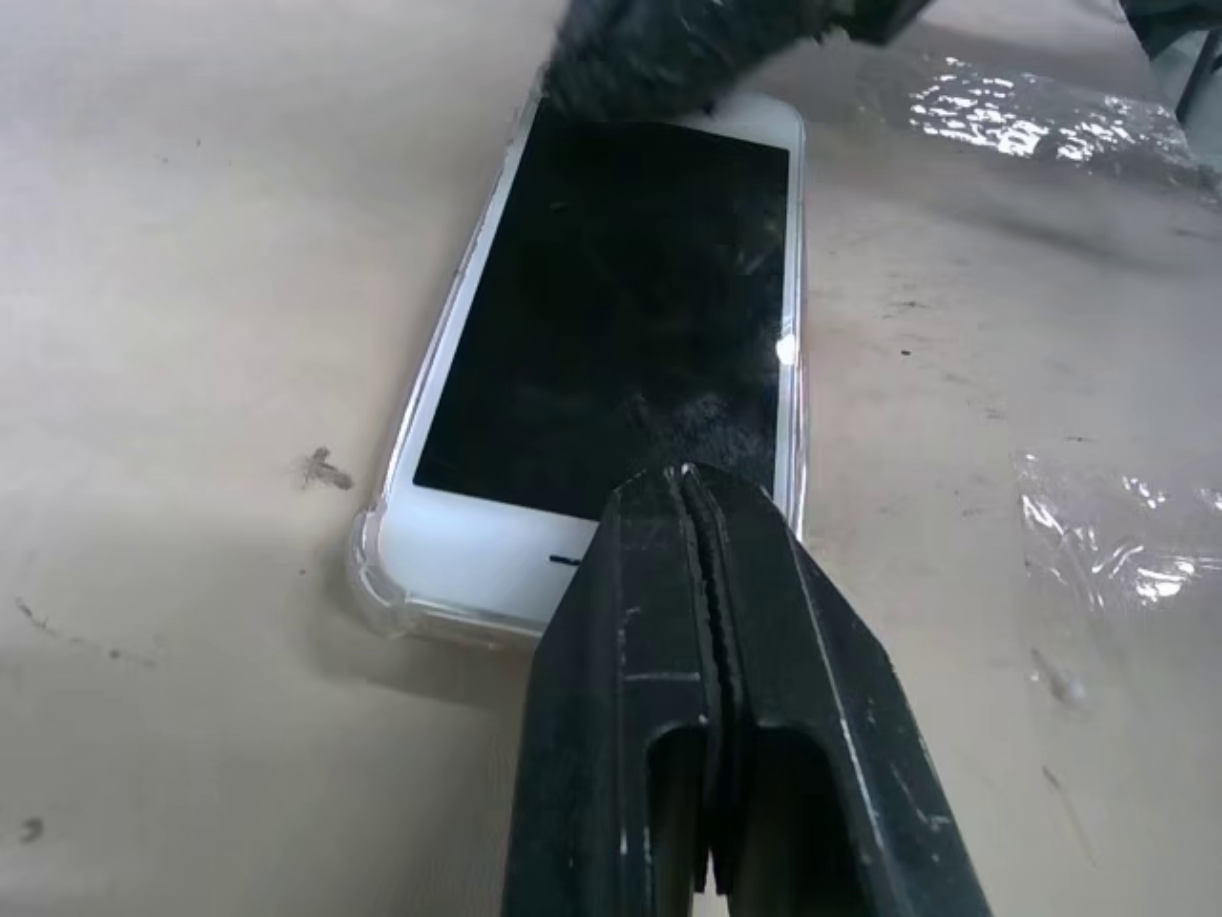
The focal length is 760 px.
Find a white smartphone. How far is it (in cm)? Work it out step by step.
Location: (617, 335)
Endpoints: (422, 368), (800, 368)
Apparent size = 800 − 422 = 378 px
Real size ≈ 6.2 cm
Distance = focal length × real size / apparent size = 760 × 6.2 / 378 = 12.5 cm
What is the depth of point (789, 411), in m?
0.121
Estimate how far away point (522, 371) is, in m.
0.118
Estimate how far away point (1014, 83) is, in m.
0.205
